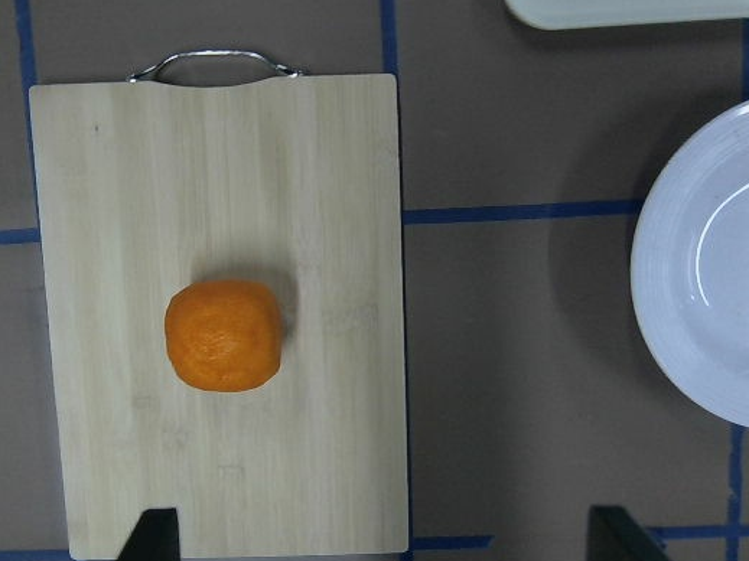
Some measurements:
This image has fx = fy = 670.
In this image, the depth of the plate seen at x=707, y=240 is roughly 45 cm.
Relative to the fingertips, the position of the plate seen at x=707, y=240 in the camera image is higher.
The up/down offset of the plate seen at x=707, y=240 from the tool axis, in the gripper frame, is 5 cm up.
